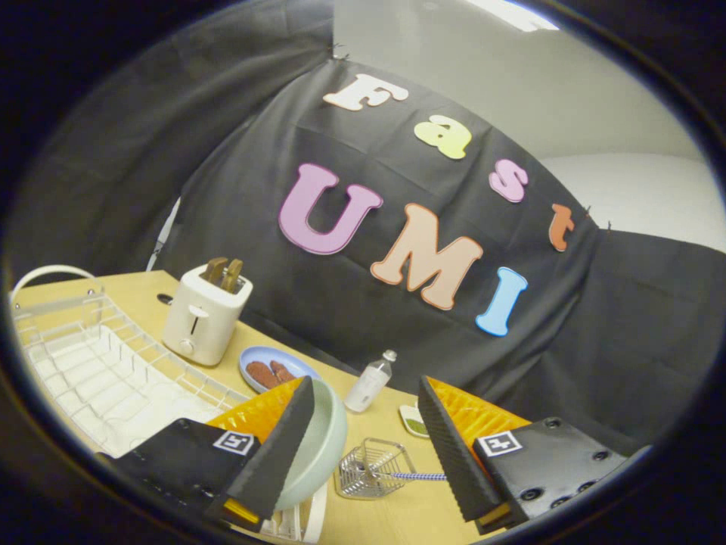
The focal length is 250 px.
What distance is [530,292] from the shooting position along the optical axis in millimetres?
903

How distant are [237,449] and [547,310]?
47.37 inches

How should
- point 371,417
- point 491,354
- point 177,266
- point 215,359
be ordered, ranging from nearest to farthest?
1. point 215,359
2. point 371,417
3. point 177,266
4. point 491,354

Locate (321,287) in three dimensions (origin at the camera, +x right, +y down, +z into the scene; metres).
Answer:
(-0.136, 0.055, 0.809)

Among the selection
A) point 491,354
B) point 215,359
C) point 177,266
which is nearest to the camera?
point 215,359

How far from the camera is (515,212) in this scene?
902 millimetres

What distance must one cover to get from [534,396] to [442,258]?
0.85m

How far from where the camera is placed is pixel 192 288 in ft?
1.17

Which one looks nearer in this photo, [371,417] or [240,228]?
[371,417]

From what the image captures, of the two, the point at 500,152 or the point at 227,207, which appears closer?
the point at 227,207

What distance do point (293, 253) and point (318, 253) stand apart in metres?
0.08

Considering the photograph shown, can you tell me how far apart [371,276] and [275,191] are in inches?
18.92

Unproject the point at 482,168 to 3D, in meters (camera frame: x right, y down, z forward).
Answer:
(0.502, -0.521, 0.888)

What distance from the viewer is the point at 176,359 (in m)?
0.33

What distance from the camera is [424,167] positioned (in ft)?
2.80

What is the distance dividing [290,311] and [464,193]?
82.4 centimetres

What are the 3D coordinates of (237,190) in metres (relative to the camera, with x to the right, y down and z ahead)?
(-0.456, -0.342, 0.766)

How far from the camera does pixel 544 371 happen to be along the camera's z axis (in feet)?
2.73

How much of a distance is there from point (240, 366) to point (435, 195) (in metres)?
0.87

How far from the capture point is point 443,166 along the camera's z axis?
865 millimetres

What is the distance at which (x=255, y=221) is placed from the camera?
0.78 m

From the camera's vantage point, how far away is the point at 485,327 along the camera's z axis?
0.87 m

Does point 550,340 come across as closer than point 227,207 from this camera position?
No
